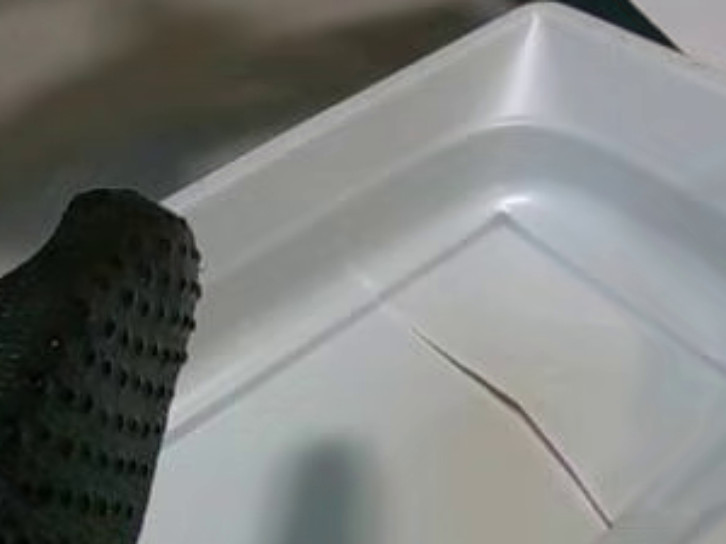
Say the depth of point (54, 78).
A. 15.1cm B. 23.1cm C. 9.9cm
B.
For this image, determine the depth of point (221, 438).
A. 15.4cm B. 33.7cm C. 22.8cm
A.
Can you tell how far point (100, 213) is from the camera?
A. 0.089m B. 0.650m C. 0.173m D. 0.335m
A.
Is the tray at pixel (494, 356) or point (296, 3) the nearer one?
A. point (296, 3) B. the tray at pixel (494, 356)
B.
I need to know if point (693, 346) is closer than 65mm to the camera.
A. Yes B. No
B.
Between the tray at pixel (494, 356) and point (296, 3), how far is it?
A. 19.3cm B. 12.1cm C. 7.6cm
B.
